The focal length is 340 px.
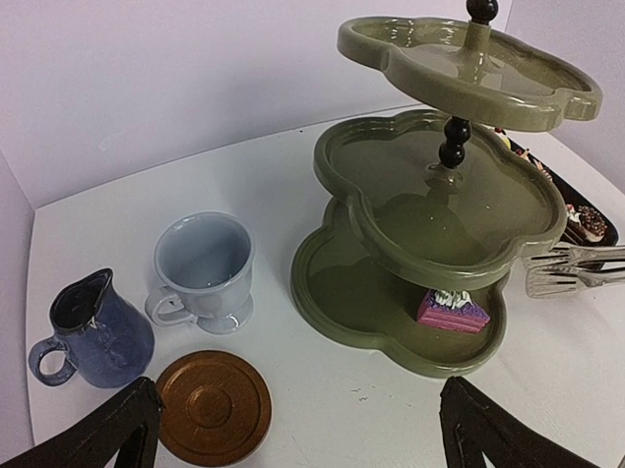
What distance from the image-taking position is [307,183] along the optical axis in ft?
1.587

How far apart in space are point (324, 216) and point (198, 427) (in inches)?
11.32

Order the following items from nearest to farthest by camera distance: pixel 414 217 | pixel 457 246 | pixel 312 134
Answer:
pixel 457 246 → pixel 414 217 → pixel 312 134

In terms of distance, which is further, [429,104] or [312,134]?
[312,134]

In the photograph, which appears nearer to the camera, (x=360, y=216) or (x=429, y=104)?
(x=429, y=104)

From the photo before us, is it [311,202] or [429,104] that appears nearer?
[429,104]

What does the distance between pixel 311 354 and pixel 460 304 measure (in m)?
0.155

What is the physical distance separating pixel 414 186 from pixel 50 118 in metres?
0.494

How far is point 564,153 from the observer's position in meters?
0.630

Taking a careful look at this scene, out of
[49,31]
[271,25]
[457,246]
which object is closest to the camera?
[457,246]

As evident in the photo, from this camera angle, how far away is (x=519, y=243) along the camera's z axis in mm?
223

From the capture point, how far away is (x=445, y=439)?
88 mm

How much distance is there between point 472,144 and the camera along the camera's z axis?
0.331 m

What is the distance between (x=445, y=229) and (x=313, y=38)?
42.6cm

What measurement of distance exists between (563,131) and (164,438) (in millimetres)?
1025

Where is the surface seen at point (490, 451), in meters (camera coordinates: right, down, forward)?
(0.045, 0.055, 0.064)

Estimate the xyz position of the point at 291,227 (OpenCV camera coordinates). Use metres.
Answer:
(-0.026, -0.008, 0.423)

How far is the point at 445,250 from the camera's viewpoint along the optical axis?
0.232 meters

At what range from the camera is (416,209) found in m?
0.262

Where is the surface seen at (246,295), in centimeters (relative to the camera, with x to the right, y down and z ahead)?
(-6.0, 5.6, 29.8)

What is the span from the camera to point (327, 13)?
0.478 metres

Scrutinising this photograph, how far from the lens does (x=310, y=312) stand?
33.0 centimetres

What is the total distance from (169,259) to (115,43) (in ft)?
1.071
